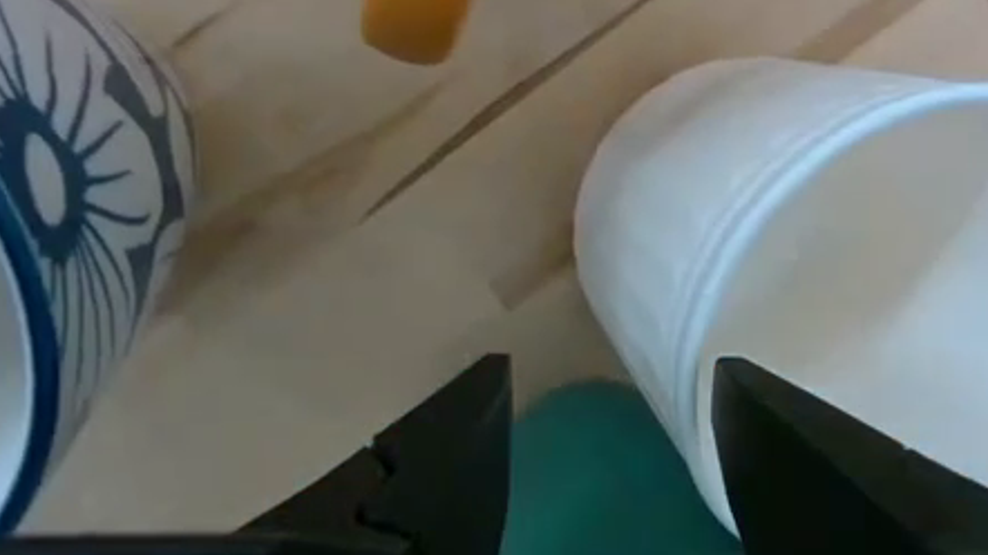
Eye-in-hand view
<question>Tell me whether the teal cup @ (x=589, y=520) is above or below the gripper axis in the wrist view, and how far.</question>
<answer>Down by 51 mm.</answer>
<question>Along the approach axis only, how far from the fingertips to the teal cup @ (x=589, y=520)?</question>
<answer>~31 mm.</answer>
